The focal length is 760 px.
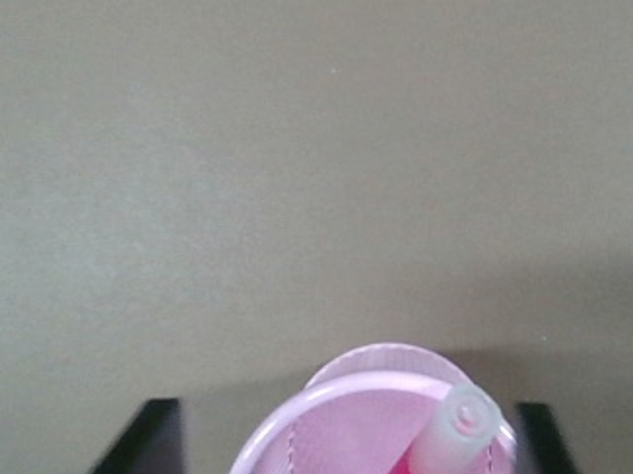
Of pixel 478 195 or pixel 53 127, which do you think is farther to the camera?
pixel 53 127

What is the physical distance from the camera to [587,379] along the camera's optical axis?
29.3 cm

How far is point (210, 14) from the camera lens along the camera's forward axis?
0.314m

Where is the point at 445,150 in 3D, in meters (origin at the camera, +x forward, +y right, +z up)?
(0.302, 0.053, 0.035)

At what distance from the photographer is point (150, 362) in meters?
0.313

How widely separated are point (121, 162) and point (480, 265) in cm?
15.2

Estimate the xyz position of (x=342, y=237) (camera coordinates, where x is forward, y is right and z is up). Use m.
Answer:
(0.306, 0.011, 0.000)

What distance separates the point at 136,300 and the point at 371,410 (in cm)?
10.4

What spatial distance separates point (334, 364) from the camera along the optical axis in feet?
0.960

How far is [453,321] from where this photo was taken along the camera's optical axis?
0.300m

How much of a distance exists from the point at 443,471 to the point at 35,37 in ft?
0.790

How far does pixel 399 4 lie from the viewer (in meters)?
0.305

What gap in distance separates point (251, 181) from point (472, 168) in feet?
0.296

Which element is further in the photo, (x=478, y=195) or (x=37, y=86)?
(x=37, y=86)

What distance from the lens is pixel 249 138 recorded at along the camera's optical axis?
31.1 centimetres

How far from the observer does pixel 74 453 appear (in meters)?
0.316

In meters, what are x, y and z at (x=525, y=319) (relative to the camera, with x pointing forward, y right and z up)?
(0.297, 0.083, -0.033)

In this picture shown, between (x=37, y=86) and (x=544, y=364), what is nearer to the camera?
(x=544, y=364)

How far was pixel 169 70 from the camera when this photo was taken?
315 millimetres

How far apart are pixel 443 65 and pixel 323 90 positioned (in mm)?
51

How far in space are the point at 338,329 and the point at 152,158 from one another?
103mm
